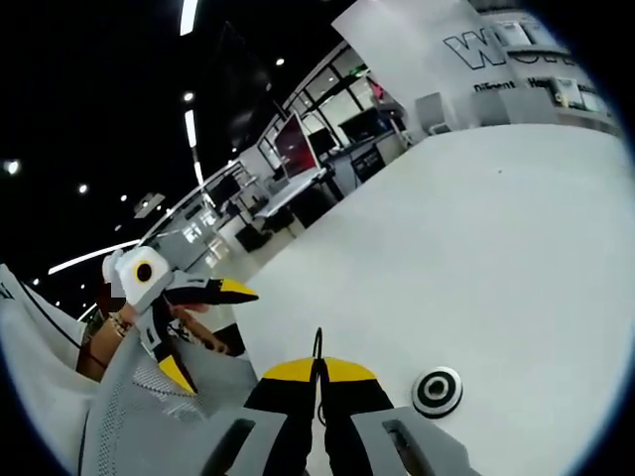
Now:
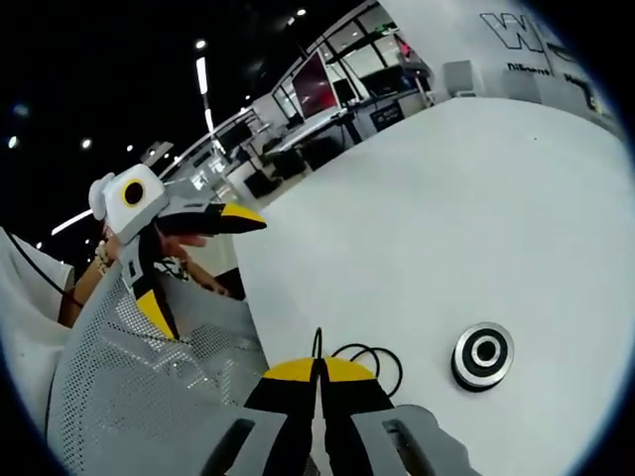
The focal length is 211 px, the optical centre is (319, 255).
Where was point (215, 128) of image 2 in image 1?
[205, 181]
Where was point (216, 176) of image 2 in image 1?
[208, 229]
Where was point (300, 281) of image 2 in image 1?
[292, 341]
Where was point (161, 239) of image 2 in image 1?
[169, 307]
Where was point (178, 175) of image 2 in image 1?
[170, 227]
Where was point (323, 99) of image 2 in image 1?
[304, 160]
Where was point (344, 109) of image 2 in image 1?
[323, 169]
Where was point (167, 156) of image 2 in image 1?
[159, 208]
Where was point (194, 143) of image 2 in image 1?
[186, 196]
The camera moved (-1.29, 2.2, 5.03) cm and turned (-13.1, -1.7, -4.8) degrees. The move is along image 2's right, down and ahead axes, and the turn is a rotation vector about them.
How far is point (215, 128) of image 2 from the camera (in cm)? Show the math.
In image 1: (205, 181)
Lens distortion: too large to triangulate
Depth ≈ 429.9 cm
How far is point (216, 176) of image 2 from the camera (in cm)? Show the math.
In image 1: (208, 229)
Lens distortion: too large to triangulate
Depth ≈ 471.3 cm
